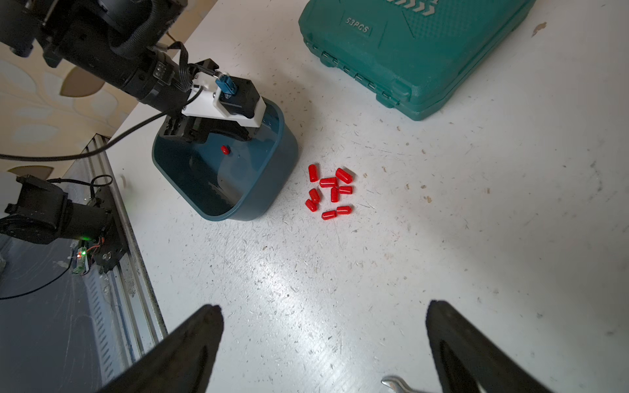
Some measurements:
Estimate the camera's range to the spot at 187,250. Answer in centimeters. Estimated at 35.7 centimeters.
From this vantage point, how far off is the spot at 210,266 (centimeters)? Around 33.2 centimeters.
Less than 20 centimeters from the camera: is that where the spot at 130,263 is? No.
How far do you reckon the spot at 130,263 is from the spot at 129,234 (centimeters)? Roughly 5.4 centimeters.
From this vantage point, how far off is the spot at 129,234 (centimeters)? I'd say 42.5 centimeters.
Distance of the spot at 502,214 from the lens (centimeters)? 21.4 centimeters, roughly.
